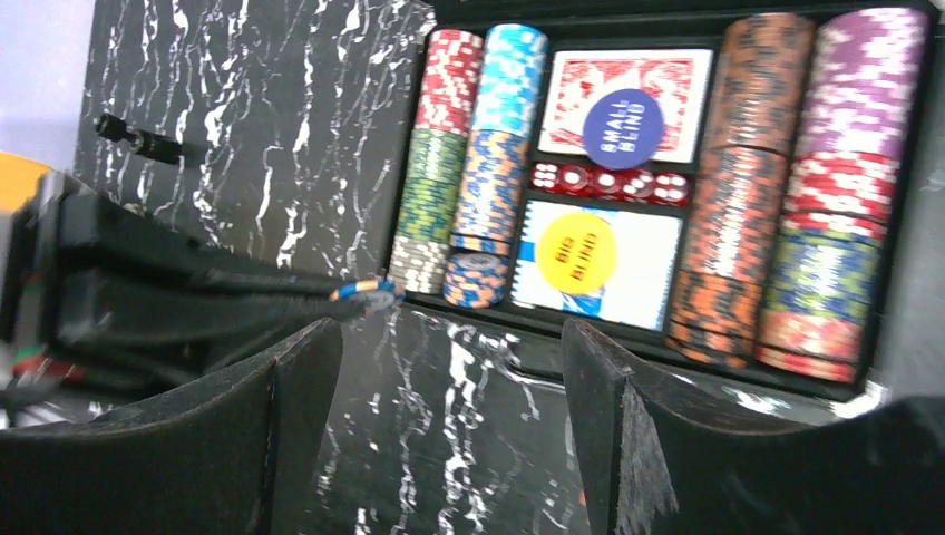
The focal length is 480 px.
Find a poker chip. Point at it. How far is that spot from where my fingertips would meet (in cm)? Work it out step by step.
Where the fingertips would meet: at (447, 329), depth ≈ 14.9 cm
Poker chip: at (477, 270), depth ≈ 30.8 cm
Forward = object depth - fingertip depth = 30.8 - 14.9 = 15.9 cm
Right of the fingertips ≈ 1.0 cm
Down from the fingertips ≈ -1.9 cm
Straight-line distance = sqrt(forward^2 + right^2 + down^2) = sqrt(15.9^2 + 1.0^2 + (-1.9)^2) = 16.0 cm
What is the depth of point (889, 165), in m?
0.22
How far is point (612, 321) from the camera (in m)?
0.28
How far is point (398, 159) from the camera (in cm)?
34.6
